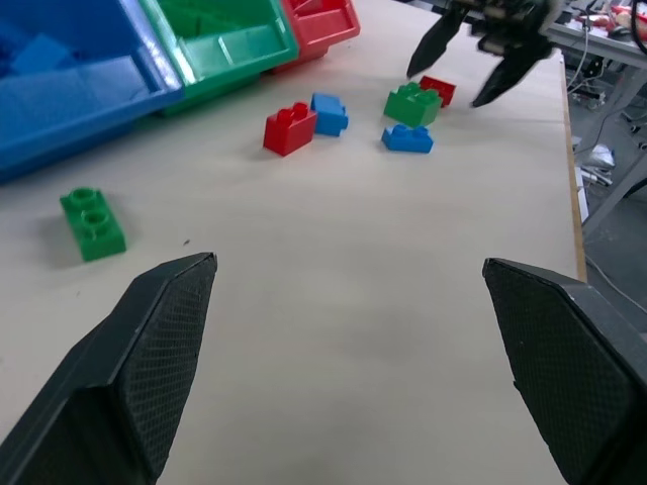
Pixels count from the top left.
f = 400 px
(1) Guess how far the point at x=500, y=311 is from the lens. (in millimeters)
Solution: It's roughly 95mm from the lens.
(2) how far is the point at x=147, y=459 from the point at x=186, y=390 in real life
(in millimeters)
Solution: 18mm
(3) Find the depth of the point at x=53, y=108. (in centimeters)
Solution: Roughly 16.2cm from the viewpoint.
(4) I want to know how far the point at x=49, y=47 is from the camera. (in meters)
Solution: Its depth is about 0.175m.
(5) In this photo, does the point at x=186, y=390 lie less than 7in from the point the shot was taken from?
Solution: Yep.
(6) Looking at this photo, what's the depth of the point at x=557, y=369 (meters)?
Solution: It's roughly 0.072m from the lens.
